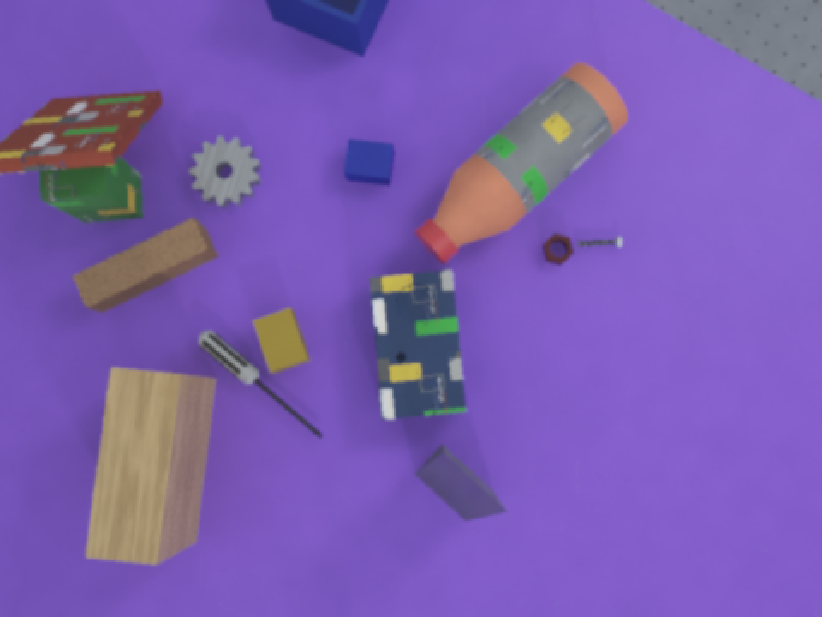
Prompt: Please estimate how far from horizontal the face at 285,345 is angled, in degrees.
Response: Approximately 0 degrees.

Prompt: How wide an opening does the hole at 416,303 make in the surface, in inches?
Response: Approximately 1.1 in.

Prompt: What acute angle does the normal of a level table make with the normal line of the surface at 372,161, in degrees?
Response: Approximately 0 degrees.

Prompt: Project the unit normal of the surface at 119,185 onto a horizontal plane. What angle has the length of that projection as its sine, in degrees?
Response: Approximately 90 degrees.

